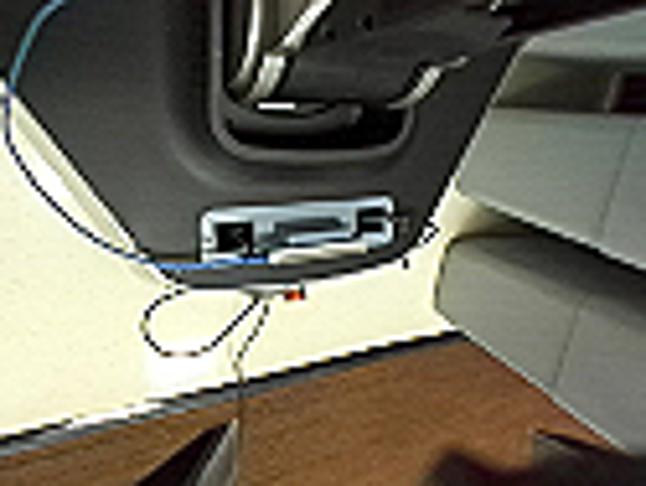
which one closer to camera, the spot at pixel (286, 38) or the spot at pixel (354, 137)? the spot at pixel (286, 38)
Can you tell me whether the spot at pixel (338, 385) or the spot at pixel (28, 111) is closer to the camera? the spot at pixel (28, 111)
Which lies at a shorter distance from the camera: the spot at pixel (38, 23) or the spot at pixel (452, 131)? the spot at pixel (38, 23)
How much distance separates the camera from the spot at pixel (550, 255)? 1015 mm
